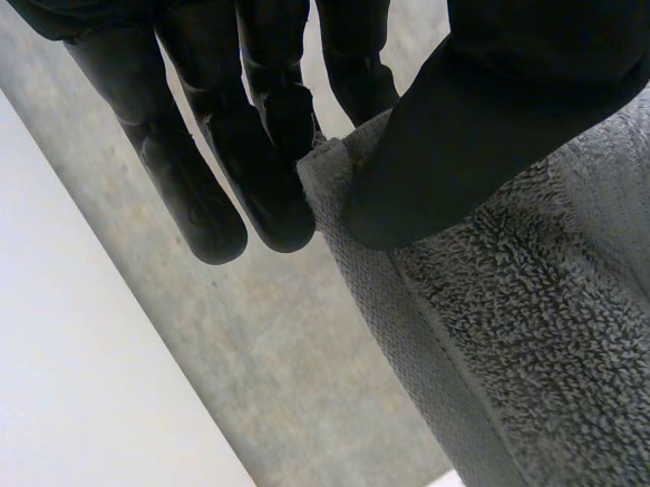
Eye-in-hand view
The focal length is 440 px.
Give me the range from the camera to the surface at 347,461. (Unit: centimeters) about 70.5 centimeters
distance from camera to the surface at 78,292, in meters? about 0.627 meters
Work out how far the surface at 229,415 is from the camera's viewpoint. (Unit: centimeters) about 71.6 centimeters
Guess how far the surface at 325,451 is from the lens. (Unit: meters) about 0.707 meters
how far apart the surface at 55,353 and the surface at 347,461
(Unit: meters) about 0.462 meters
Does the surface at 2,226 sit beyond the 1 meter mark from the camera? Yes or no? no
